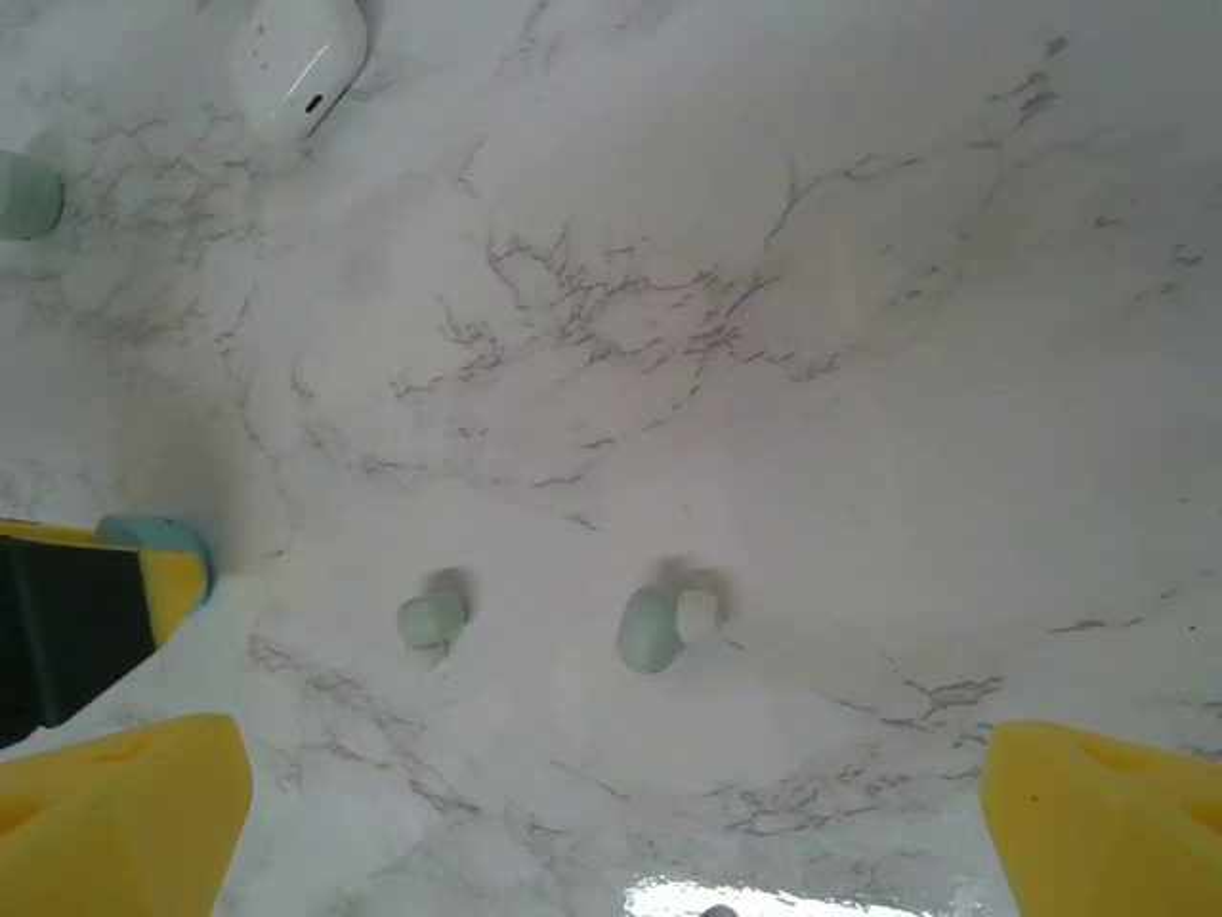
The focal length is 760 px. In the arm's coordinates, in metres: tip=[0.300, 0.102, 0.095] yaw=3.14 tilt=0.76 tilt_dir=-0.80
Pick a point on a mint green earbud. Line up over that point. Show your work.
Mint green earbud: at (434, 619)
Where the gripper would land: (834, 647)
Offset right in the image ≈ -0.117 m
Offset up in the image ≈ -0.002 m
Image right, in the arm's axes = (cos(yaw), sin(yaw)) = (cos(3.14), sin(3.14)) = (-1.000, 0.002)
Image up, in the arm's axes = (-sin(yaw), cos(yaw)) = (-0.002, -1.000)
Move = offset right × image right + offset up × image up = -0.117 × (-1.000, 0.002) + (-0.002) × (-0.002, -1.000) = (0.117, 0.002) m
Target = tip + move = (0.300, 0.102) + (0.117, 0.002) = (0.417, 0.104) m
Length of the move = √(0.117² + 0.002²) = 0.117 m
Lined up before moving (within 0.02 m)? 0.117 ≥ 0.02, so no
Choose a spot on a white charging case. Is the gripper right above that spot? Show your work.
White charging case: at (300, 58)
Where the gripper would land: (834, 647)
Offset right in the image ≈ -0.164 m
Offset up in the image ≈ 0.179 m
Image right, in the arm's axes = (cos(yaw), sin(yaw)) = (cos(3.14), sin(3.14)) = (-1.000, 0.002)
Image up, in the arm's axes = (-sin(yaw), cos(yaw)) = (-0.002, -1.000)
Move = offset right × image right + offset up × image up = -0.164 × (-1.000, 0.002) + 0.179 × (-0.002, -1.000) = (0.164, -0.179) m
Target = tip + move = (0.300, 0.102) + (0.164, -0.179) = (0.464, -0.077) m
Length of the move = √(0.164² + (-0.179)²) = 0.243 m
Lined up (within 0.02 m)? 0.243 ≥ 0.02, so no
